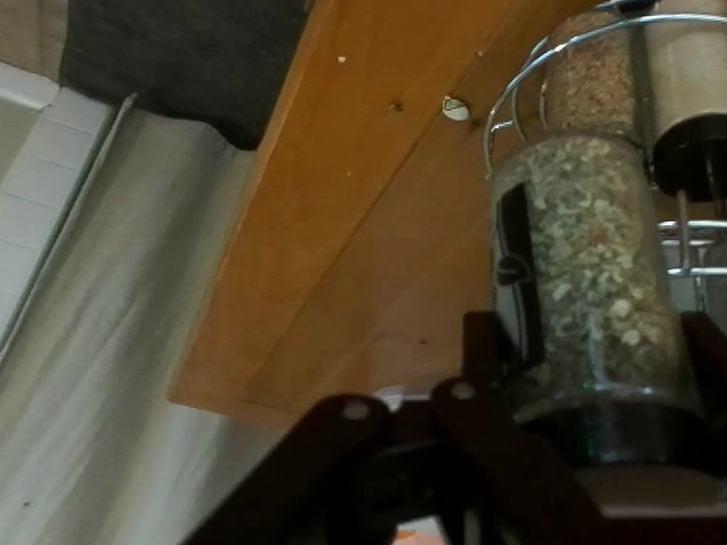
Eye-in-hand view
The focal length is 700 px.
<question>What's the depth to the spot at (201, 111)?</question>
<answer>5.6 ft</answer>
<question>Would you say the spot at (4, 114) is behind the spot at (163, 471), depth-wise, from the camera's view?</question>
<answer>Yes</answer>
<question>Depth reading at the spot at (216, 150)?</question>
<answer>5.2 ft</answer>
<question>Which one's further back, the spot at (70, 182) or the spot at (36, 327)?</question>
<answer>The spot at (70, 182)</answer>
